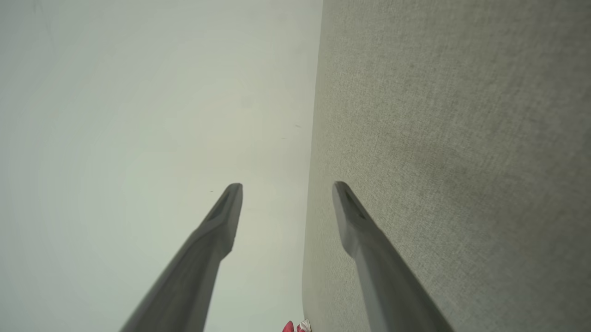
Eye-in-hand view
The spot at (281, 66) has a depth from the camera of 52 cm.
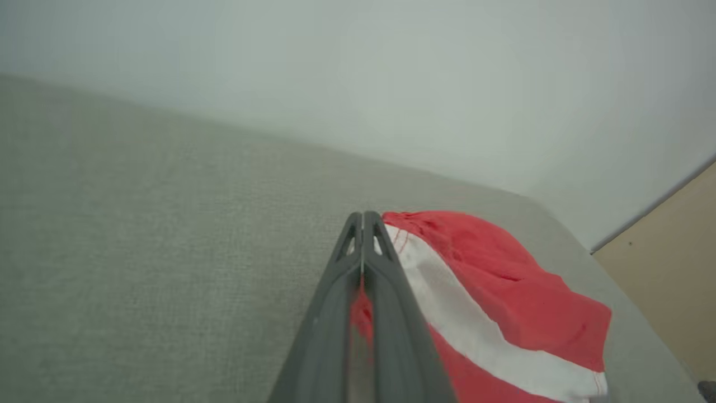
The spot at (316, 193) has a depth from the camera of 32 cm.
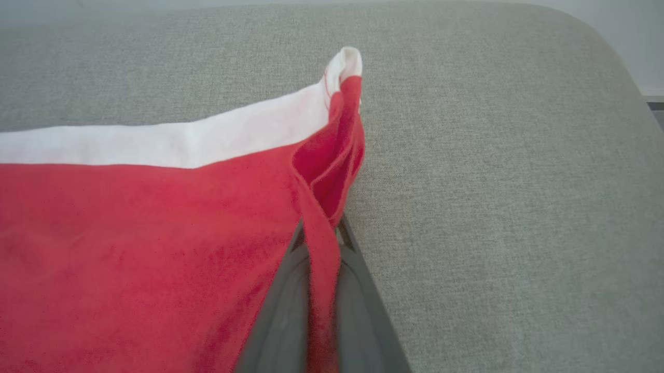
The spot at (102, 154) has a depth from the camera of 14 cm.
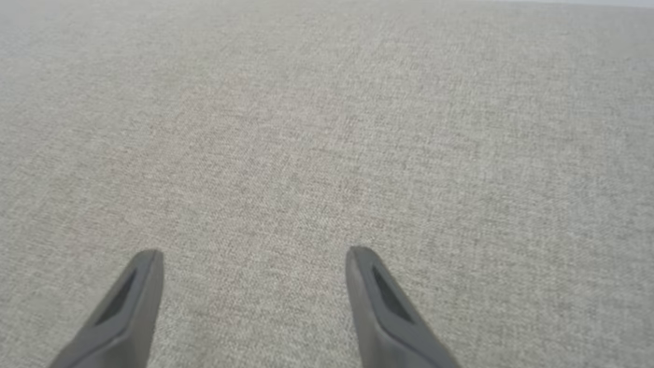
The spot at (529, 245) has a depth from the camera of 14 cm.
